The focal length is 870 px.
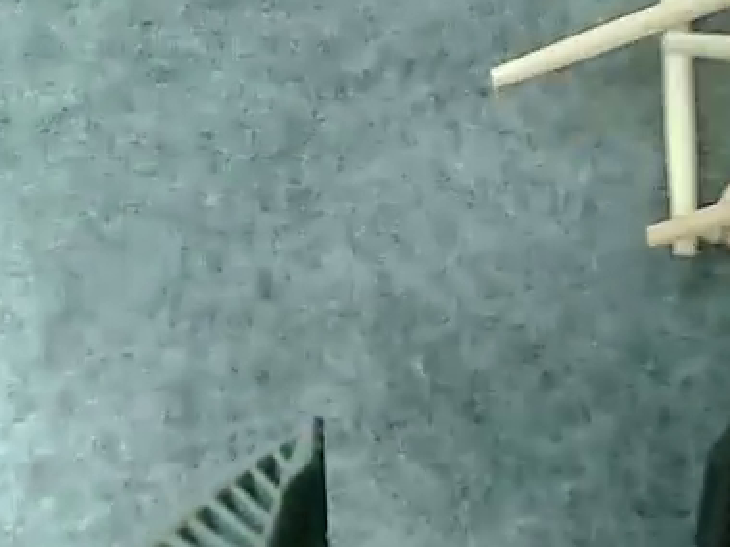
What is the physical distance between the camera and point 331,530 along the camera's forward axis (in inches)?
6.04

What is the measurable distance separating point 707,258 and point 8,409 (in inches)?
5.17

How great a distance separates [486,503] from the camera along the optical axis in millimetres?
149

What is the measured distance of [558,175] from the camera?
0.16m

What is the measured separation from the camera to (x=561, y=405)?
15.1 centimetres

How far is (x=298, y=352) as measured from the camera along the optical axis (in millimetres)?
161

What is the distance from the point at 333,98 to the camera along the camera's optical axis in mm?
171

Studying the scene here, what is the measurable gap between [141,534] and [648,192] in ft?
0.36

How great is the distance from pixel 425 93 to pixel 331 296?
0.04m

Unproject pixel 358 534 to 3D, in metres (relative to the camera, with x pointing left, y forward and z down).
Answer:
(0.001, 0.152, 0.046)

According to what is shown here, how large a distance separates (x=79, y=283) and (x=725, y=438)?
119mm

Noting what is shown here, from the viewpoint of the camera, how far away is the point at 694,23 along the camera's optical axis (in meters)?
0.16

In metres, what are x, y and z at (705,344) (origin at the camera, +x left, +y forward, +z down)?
(-0.059, 0.149, 0.012)

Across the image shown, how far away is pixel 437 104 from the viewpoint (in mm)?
167

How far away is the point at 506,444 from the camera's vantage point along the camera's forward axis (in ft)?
0.49

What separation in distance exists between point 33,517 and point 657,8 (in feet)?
0.48

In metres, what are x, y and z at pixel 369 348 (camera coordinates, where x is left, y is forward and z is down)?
(-0.001, 0.159, 0.014)

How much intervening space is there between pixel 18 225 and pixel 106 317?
2.7 centimetres
